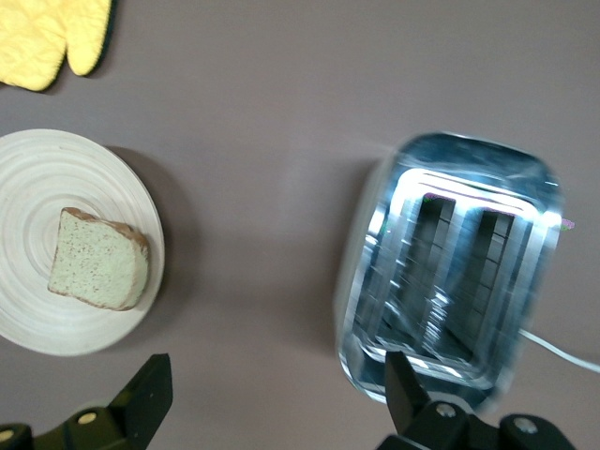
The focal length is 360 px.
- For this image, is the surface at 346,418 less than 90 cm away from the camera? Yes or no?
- Yes
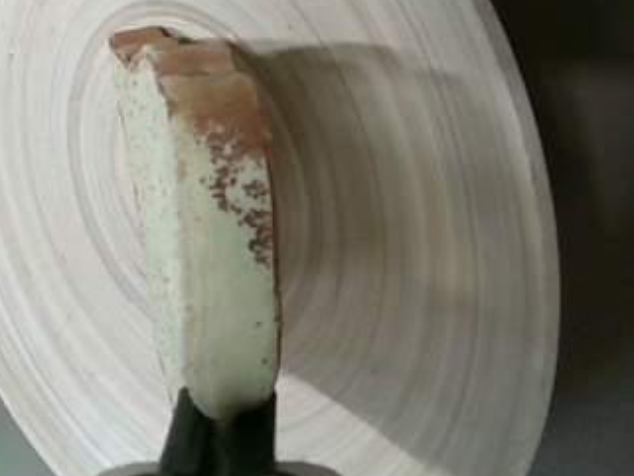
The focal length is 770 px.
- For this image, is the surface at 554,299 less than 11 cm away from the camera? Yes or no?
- No
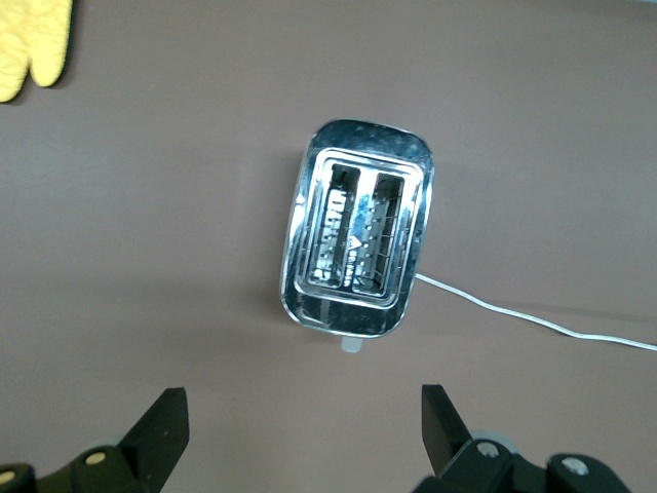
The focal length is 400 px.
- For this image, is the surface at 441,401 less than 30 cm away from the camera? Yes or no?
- Yes
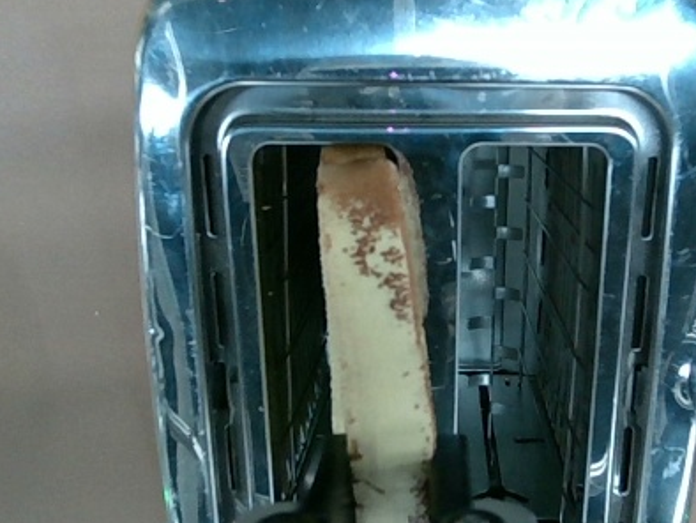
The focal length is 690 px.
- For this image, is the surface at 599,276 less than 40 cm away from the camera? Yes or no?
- Yes
